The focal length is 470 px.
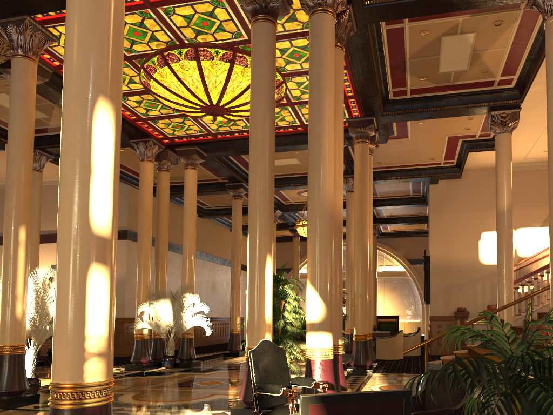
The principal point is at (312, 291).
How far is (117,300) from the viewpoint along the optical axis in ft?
52.8

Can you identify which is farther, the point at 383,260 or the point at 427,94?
the point at 383,260

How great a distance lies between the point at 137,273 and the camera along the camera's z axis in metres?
12.0

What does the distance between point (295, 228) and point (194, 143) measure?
6.30 meters

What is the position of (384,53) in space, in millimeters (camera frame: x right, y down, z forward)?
(1264, -4414, 8734)

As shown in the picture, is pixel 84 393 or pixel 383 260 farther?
pixel 383 260

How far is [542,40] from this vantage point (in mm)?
8208

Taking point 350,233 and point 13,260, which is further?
point 350,233

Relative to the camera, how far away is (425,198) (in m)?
19.1

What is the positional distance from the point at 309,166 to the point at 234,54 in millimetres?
3733

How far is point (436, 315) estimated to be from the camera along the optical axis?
52.7ft

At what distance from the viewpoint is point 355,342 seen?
10697 mm

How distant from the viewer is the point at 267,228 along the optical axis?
6.26 m

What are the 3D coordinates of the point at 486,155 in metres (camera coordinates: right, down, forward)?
(5.33, -4.23, 14.64)

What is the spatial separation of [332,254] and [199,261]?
16362 mm

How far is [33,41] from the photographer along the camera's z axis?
7.31m

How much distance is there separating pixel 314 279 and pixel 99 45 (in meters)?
3.65

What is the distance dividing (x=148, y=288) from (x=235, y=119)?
470cm

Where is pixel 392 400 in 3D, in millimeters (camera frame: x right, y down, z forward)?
(440, 594, 2551)

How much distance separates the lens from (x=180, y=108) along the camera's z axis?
9.92 meters

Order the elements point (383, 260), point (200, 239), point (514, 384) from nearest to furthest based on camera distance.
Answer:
point (514, 384) < point (200, 239) < point (383, 260)

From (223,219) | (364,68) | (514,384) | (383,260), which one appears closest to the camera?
(514,384)

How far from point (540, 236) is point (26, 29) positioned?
14.5 m
